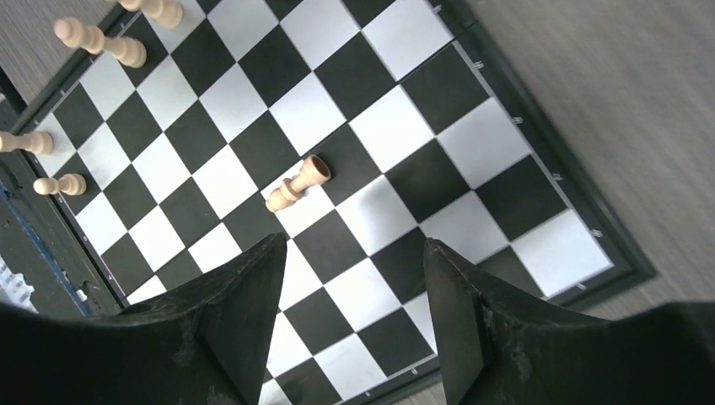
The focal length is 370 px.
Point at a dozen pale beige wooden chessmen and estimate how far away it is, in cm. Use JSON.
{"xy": [314, 175], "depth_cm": 20.6}
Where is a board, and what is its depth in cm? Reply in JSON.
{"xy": [356, 82], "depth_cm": 20.7}
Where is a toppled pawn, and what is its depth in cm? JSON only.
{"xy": [70, 185], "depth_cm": 25.8}
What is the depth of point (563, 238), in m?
0.19
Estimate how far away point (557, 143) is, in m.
0.19
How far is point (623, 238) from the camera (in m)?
0.18
